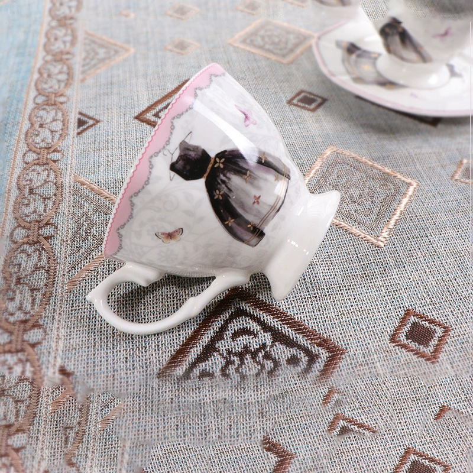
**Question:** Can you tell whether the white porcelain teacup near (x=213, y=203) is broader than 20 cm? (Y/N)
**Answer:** N.

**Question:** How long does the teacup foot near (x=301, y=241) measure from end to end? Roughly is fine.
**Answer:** About 5 cm.

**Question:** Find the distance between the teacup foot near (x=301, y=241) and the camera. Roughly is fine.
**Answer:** The camera is 26 cm from the teacup foot near (x=301, y=241).

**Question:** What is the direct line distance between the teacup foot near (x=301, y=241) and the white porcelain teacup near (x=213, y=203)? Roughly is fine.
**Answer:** approx 4 cm

